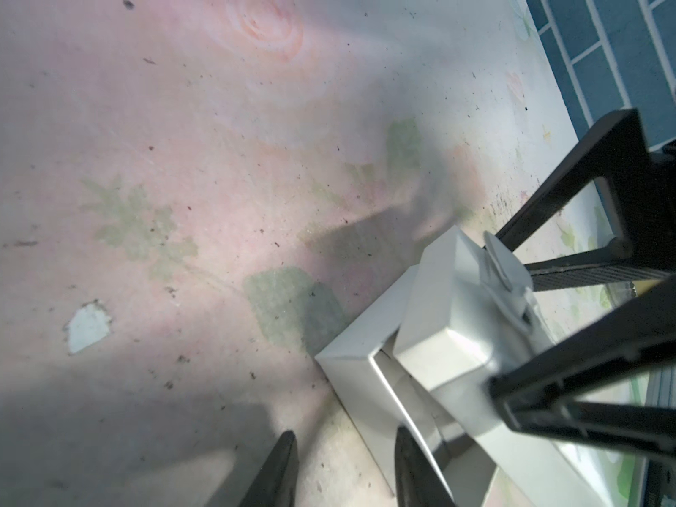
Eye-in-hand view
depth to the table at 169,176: 98 mm.
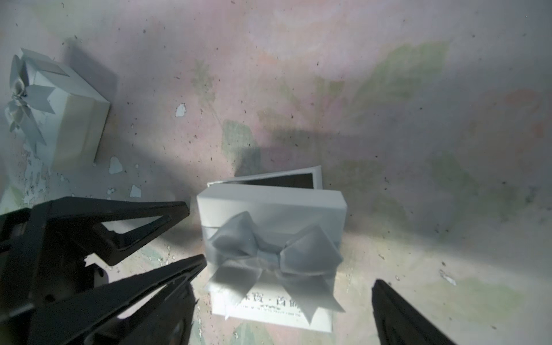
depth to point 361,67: 125 mm.
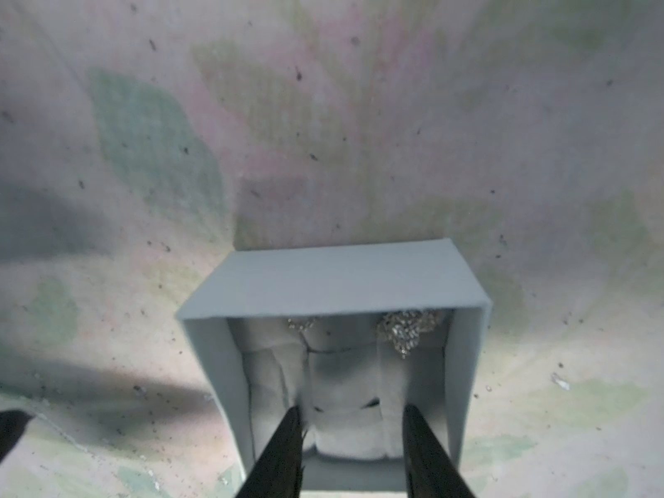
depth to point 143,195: 93 mm.
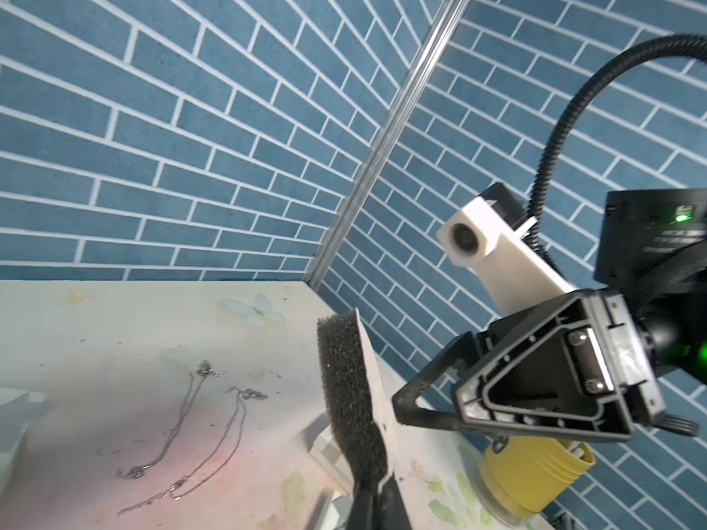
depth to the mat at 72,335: 374 mm.
